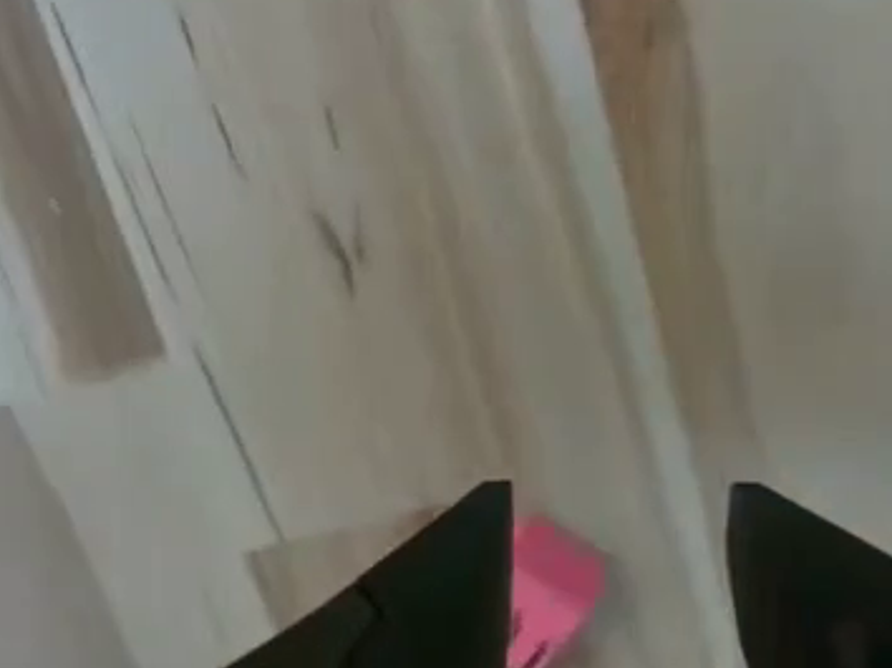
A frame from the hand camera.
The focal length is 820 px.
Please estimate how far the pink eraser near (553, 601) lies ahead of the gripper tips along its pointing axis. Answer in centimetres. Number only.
3.6
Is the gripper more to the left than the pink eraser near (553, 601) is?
no
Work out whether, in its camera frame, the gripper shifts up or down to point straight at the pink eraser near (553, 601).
down
